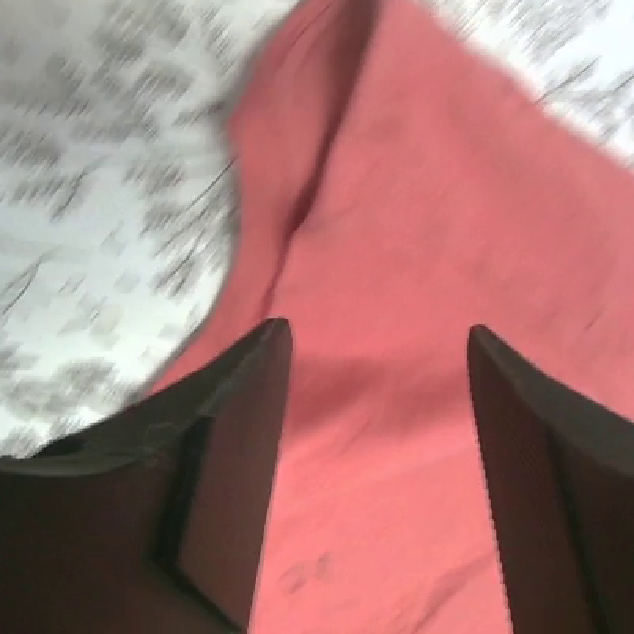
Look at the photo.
- approach-axis distance from the jaw tips to the cloth near (417, 205): 3.7 in
- the cloth near (417, 205) lateral side relative to the gripper: right
